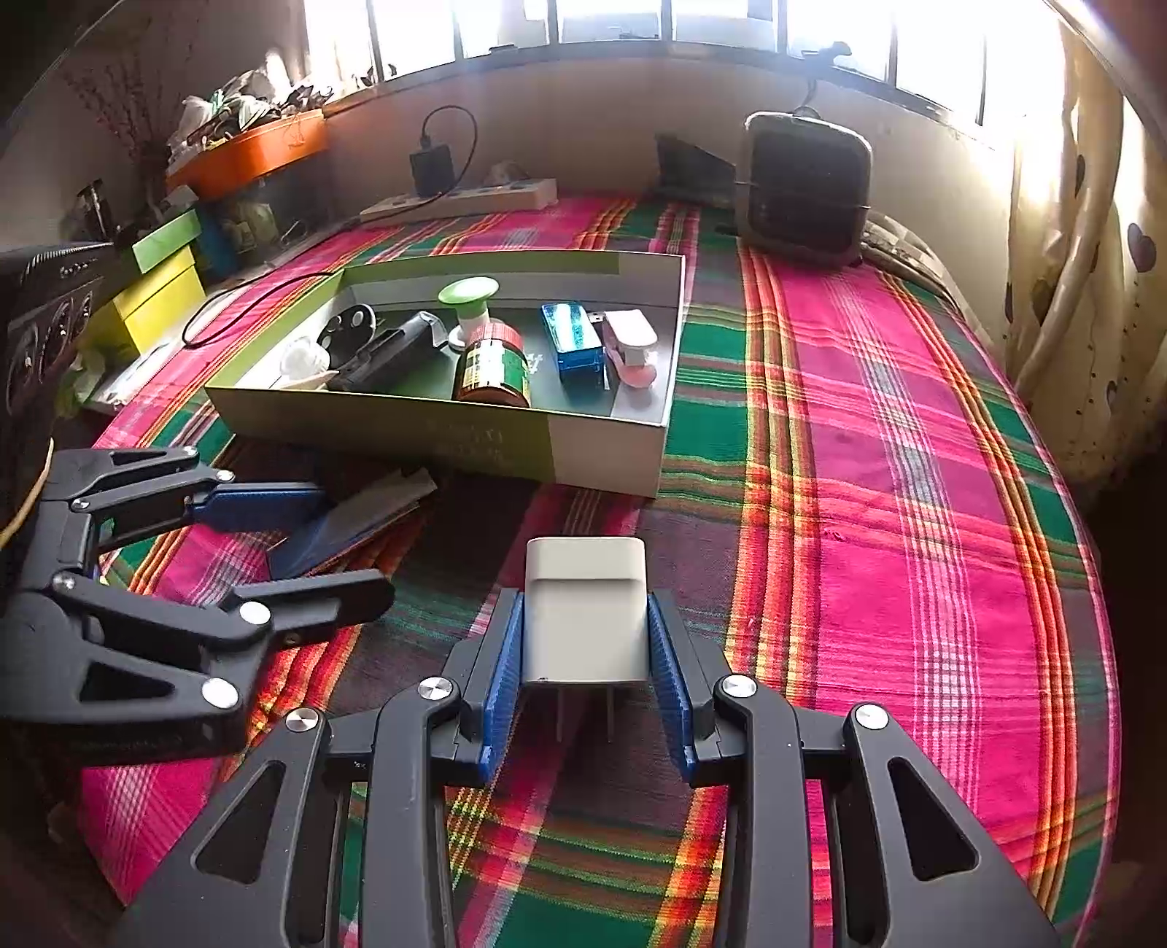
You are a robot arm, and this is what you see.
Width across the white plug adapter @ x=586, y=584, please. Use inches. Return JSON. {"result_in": 1.2}
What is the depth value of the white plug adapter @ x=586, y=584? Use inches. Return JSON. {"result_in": 4.5}
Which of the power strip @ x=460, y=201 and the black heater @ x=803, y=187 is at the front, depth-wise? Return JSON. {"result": "black heater"}
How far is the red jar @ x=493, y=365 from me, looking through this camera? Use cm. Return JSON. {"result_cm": 16.4}
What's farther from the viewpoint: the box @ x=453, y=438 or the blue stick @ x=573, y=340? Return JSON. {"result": "blue stick"}
